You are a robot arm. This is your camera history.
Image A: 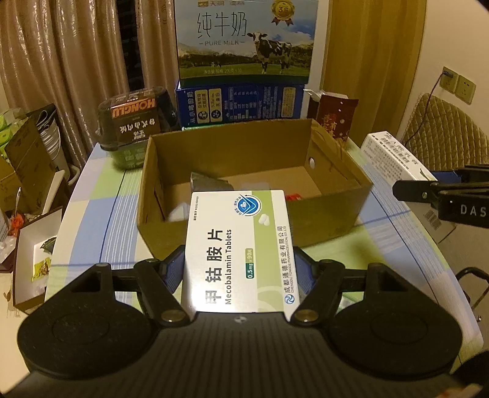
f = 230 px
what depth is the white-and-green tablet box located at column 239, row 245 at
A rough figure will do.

Approximately 5 inches.

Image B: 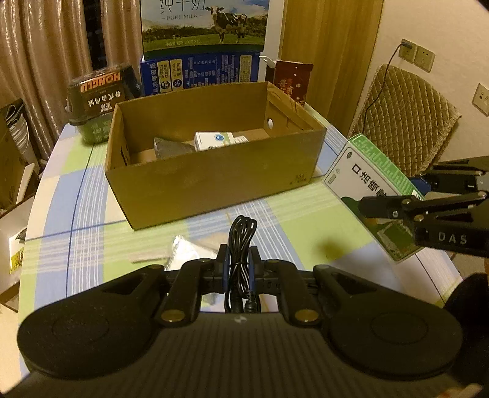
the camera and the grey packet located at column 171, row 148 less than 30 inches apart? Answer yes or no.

Yes.

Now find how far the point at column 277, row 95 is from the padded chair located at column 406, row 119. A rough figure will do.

Approximately 25 inches.

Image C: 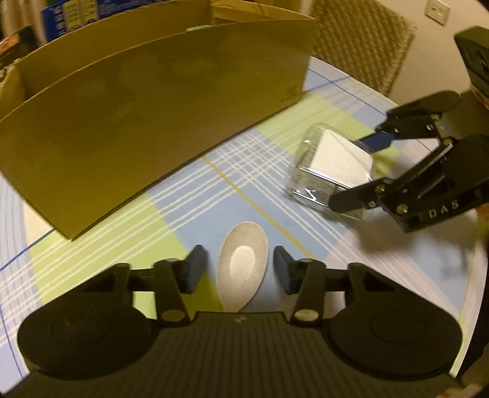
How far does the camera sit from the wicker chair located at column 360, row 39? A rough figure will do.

Approximately 24 inches.

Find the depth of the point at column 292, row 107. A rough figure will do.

Approximately 12 inches.

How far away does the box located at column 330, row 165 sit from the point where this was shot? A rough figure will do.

Approximately 7 inches.

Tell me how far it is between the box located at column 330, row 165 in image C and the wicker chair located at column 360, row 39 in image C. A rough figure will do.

Approximately 31 inches.

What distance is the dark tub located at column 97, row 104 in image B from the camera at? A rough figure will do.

Approximately 16 inches.

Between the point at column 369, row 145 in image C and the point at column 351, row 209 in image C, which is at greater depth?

The point at column 369, row 145 in image C.

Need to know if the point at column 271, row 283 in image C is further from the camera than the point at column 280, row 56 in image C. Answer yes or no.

No.

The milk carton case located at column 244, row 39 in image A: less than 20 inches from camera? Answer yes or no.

Yes.

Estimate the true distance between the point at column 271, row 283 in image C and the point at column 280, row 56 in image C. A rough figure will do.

Approximately 8 inches.

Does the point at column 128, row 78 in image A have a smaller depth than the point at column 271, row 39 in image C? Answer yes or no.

No.

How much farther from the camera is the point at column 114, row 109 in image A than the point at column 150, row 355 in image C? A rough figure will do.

14 inches.

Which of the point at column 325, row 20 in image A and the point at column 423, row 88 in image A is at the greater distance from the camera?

The point at column 423, row 88 in image A.

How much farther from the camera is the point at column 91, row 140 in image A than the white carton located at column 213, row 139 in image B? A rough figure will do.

36 inches.

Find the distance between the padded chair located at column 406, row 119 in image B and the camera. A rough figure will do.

Approximately 27 inches.

